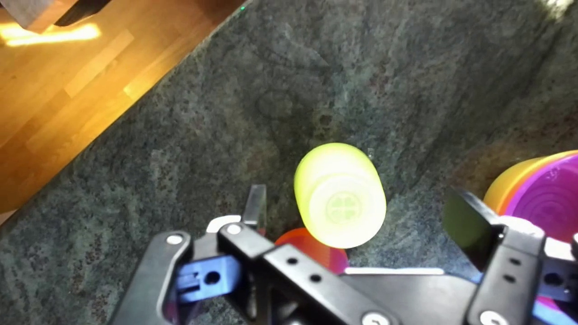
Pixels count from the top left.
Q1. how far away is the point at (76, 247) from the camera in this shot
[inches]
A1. The point at (76, 247) sits about 12.9 inches away.

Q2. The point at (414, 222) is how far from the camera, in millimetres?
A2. The camera is 302 millimetres from the point at (414, 222).

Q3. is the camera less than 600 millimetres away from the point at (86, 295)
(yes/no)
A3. yes

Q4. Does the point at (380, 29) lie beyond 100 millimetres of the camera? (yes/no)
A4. yes

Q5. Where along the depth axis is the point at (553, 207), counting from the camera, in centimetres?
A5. Depth: 27.6 centimetres.

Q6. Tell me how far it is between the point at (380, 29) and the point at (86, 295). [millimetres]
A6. roughly 377 millimetres

